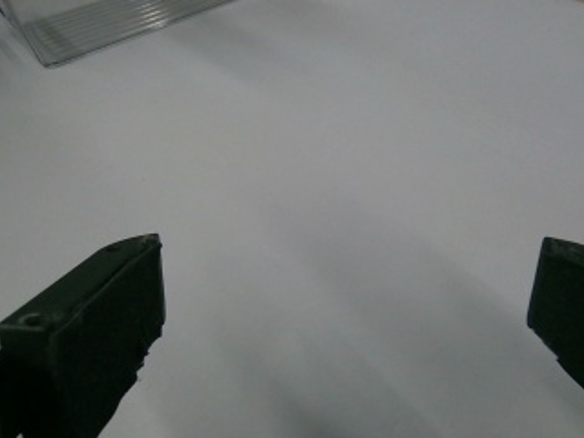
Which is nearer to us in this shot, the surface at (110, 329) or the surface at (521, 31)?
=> The surface at (110, 329).
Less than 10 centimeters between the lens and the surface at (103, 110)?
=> No.
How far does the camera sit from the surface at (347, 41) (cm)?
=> ~30.5 centimeters.
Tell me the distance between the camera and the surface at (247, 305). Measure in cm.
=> ~16.3 centimeters.
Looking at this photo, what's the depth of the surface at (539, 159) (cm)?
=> ~20.6 centimeters.
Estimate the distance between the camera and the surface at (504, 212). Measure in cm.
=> ~18.4 centimeters.
